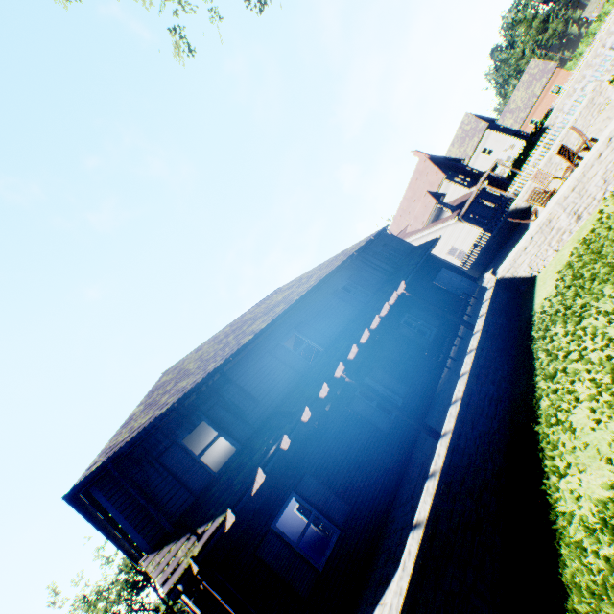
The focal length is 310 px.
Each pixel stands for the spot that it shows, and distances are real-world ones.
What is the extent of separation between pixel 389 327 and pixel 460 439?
9.48 meters

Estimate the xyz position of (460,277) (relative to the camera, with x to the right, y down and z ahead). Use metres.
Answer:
(8.97, -1.72, 18.00)

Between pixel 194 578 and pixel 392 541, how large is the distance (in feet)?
15.5

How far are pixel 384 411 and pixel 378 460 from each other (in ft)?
6.97

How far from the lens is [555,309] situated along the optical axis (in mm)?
6227

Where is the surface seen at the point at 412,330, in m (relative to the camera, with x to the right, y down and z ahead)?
(4.98, 1.11, 14.56)

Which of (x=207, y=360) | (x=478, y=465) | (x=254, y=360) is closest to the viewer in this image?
(x=478, y=465)

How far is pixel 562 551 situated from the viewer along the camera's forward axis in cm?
342

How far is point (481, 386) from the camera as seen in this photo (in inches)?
241

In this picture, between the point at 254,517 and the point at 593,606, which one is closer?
the point at 593,606

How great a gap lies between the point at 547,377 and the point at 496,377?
3.72ft

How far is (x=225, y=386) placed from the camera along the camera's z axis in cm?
1057

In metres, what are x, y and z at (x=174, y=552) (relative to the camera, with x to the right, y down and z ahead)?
(-2.91, 5.37, 6.73)

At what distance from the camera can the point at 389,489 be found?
9203mm

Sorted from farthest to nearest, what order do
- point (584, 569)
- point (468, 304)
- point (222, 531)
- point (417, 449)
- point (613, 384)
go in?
point (468, 304) → point (417, 449) → point (222, 531) → point (613, 384) → point (584, 569)

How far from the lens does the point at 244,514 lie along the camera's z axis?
5.39 m

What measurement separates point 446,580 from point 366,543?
5.28 m

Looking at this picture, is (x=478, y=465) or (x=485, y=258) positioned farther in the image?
(x=485, y=258)

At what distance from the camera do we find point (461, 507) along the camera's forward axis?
437 cm

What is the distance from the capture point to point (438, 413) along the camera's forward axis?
32.6 feet

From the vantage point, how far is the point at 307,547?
12.7 metres

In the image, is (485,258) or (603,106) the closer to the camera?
(603,106)

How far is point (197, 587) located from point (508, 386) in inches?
258
